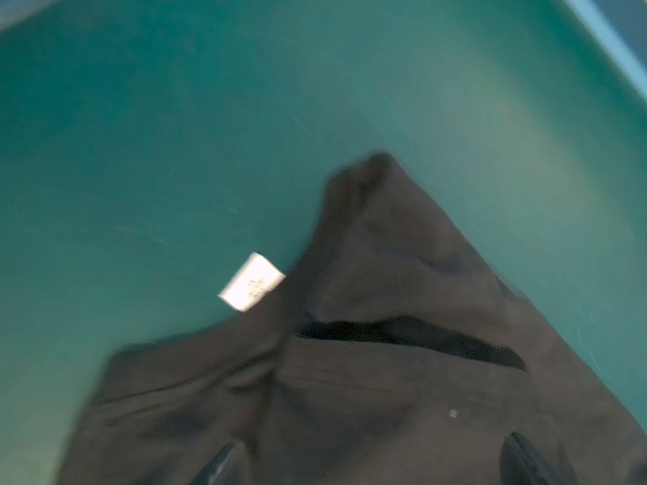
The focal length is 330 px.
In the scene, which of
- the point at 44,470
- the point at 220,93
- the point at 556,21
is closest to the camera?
the point at 44,470

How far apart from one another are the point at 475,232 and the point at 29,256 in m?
0.253

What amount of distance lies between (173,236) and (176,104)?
2.85 inches

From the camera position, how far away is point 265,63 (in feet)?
0.723

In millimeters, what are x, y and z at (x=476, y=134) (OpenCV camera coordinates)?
(120, -78, 244)

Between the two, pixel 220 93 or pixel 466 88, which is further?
pixel 466 88

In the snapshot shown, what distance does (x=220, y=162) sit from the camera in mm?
203

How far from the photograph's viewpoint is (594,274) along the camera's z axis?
0.796ft

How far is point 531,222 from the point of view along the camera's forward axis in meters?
0.239

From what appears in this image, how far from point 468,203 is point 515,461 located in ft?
0.607

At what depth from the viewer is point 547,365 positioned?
0.217 meters

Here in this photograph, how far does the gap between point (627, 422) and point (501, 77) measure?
10.77 inches

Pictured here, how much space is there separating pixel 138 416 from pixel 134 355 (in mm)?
27

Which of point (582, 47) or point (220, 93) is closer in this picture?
point (220, 93)

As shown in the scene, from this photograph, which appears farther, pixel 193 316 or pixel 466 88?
pixel 466 88

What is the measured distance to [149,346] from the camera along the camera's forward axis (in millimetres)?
180

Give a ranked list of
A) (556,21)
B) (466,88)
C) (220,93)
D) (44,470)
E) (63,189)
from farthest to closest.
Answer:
(556,21)
(466,88)
(220,93)
(63,189)
(44,470)

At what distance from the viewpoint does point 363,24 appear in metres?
0.241

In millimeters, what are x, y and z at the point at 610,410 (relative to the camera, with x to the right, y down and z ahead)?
(217, 119, 220)

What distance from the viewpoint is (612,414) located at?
22.0 centimetres

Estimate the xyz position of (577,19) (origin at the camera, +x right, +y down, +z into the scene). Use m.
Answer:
(0.245, -0.201, 0.292)

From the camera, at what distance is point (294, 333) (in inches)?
7.22
